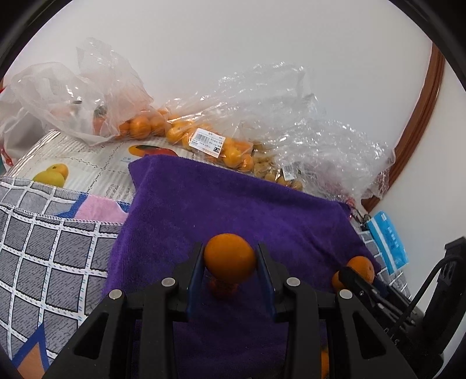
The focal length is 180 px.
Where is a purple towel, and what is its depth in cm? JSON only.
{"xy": [185, 201], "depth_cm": 18.7}
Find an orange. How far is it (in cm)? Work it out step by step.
Position in the image: (229, 257)
Edges: (211, 273), (247, 242)
Apparent size = sqrt((247 - 211)^2 + (273 - 242)^2) = 48 px
Actual size: about 2.9 cm
Distance = focal length * actual size / apparent size = 180 * 2.9 / 48 = 10.9 cm
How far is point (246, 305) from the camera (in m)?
0.14
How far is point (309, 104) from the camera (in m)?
0.33
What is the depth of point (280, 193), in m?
0.26
